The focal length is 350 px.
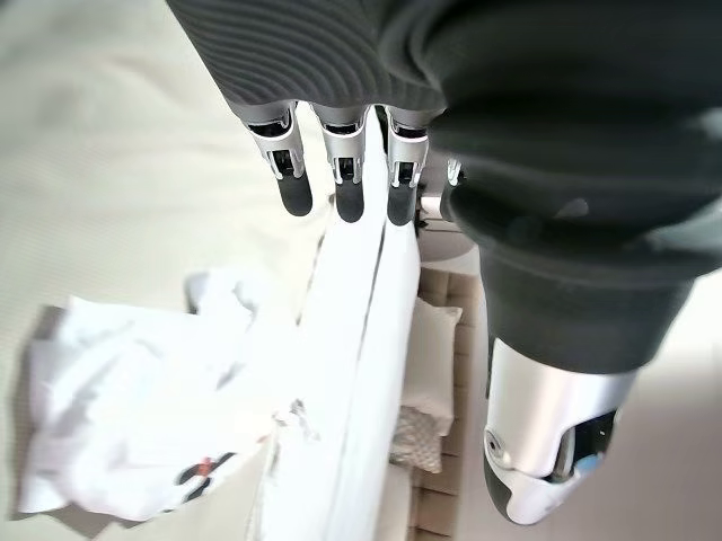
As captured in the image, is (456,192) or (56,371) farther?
(56,371)

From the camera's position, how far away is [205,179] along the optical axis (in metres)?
0.390

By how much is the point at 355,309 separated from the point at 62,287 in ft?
2.180

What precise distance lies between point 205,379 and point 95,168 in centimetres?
21.3

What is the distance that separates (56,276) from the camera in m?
0.284

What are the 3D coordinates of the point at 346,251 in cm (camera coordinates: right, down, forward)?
(-6.2, -9.3, 80.6)

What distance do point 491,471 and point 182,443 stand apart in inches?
12.23

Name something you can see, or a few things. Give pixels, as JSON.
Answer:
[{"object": "shirt", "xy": [125, 417]}]

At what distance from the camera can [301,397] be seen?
2.032ft

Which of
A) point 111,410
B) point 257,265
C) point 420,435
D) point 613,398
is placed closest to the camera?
point 613,398

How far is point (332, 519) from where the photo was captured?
88.1 cm

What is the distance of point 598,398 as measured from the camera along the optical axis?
6.1cm

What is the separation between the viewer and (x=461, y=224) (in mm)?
63

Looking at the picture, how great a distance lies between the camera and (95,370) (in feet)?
0.900

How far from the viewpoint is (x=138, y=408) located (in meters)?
0.283

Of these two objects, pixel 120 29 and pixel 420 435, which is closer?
pixel 120 29

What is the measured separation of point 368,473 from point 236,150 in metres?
1.048

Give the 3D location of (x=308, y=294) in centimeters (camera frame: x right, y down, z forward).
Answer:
(-11.8, 0.4, 63.7)
